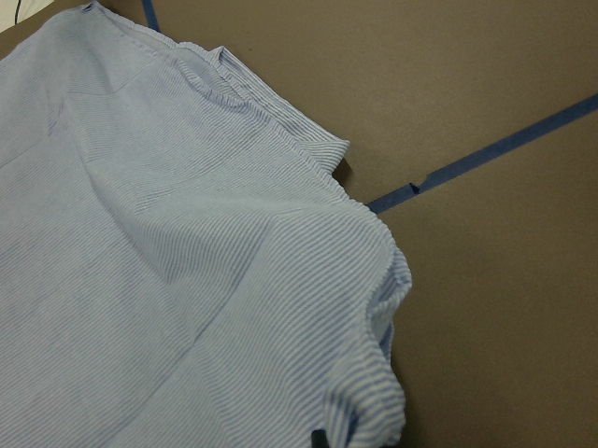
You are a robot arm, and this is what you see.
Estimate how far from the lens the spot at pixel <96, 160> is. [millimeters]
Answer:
332mm
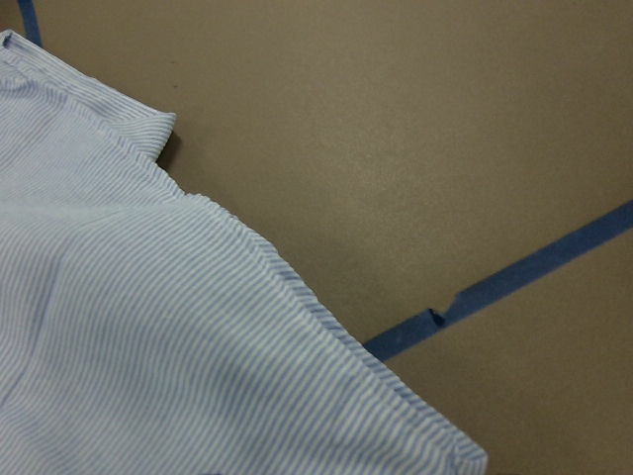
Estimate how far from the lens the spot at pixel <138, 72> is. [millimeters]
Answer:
273mm
